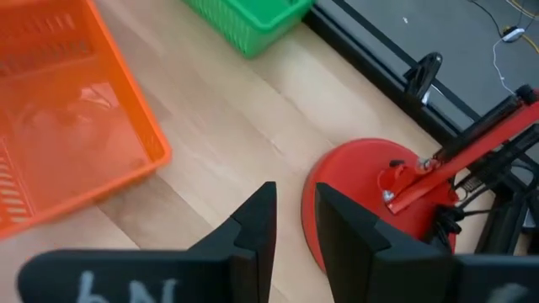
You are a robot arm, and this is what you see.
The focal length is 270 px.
To slide the orange basket seen at x=82, y=142 toward the centre of the photo, which side of it should you push on, left or right? Return JSON.
=> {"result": "left"}
Seen from the wrist camera, if a straight sideways move brings the gripper against the black frame rail seen at x=502, y=228, which side of the black frame rail seen at x=502, y=228, left or right, gets touched? Return JSON.
=> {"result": "left"}
After a quarter turn to the right, which edge would the orange basket seen at x=82, y=142 be closer to, the bottom or top? Return JSON.
=> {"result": "top"}
